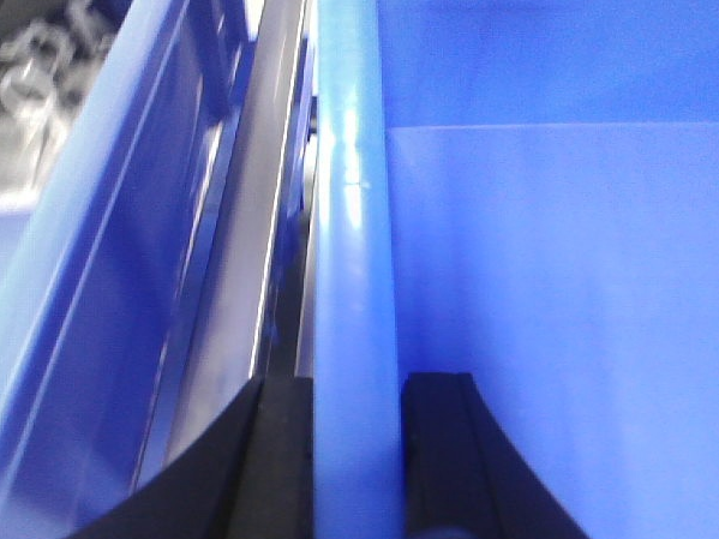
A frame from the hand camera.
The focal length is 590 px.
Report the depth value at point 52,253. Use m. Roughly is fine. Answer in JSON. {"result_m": 0.17}
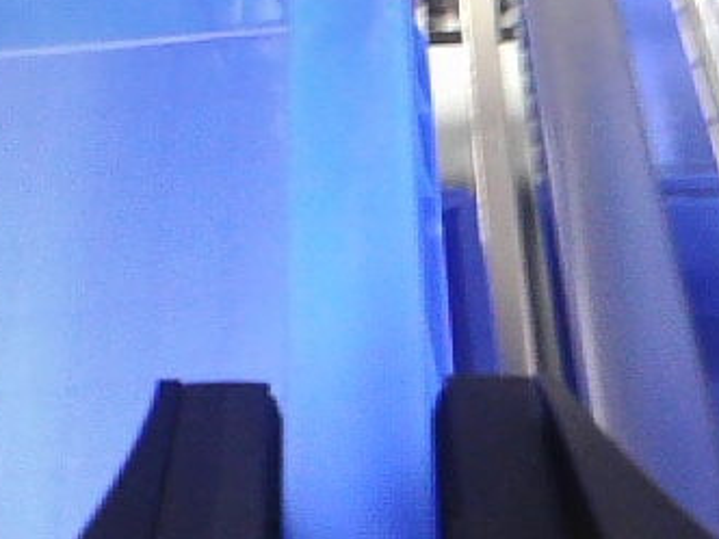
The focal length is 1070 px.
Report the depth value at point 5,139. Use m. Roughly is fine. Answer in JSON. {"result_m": 0.31}
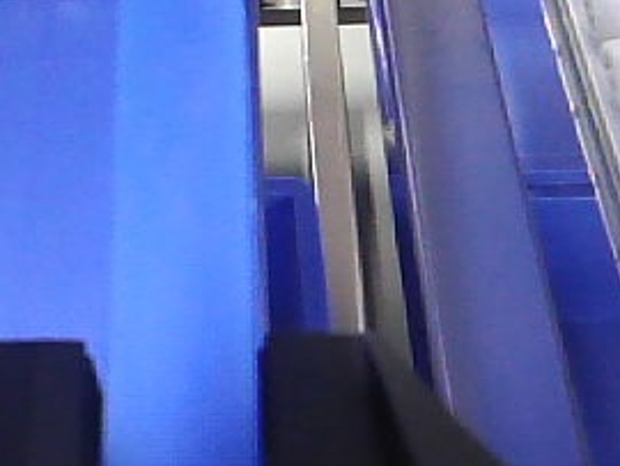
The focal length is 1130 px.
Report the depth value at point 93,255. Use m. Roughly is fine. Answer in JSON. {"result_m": 0.30}
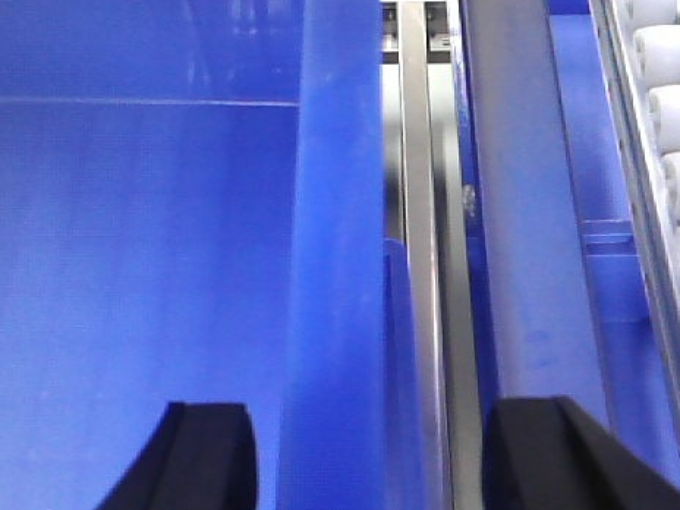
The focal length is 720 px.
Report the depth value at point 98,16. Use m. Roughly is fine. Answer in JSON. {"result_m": 0.27}
